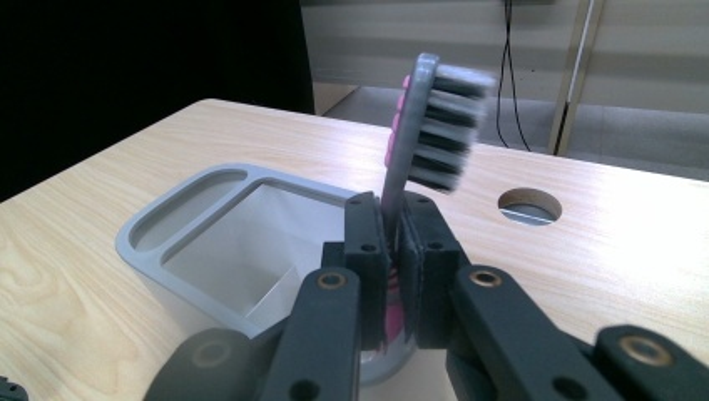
Which one is farther, camera-wise: the toothbrush at 435,126 or the spot at 109,381? The spot at 109,381
Quick one: depth of the spot at 298,45? Around 51.5 inches
camera to the spot at 574,81 distance pls Around 47.4 inches
Work out how far the spot at 567,19 is from the camera's viewpoint. Around 44.1 inches
Which is closer to where the photo was taken from, the spot at 664,194 or the spot at 154,106? The spot at 664,194
What depth does the camera see the spot at 659,328 at? Around 8.4 inches
